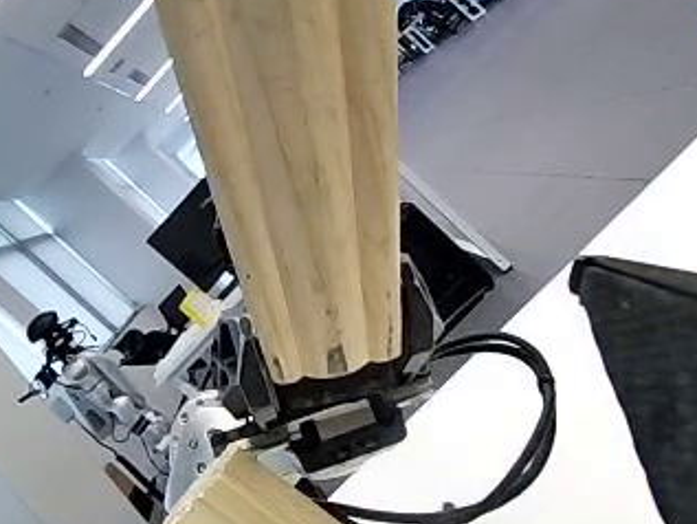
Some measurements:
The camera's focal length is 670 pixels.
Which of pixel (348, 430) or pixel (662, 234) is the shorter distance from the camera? Pixel (348, 430).
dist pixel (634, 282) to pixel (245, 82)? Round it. 0.07 metres.
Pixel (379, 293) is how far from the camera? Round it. 0.19 metres.
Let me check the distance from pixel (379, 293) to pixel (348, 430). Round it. 0.09 metres.
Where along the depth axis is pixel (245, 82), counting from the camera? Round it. 0.12 metres.
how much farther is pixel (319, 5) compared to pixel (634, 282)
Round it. 0.02 metres.
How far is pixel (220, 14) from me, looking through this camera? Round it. 0.11 metres.
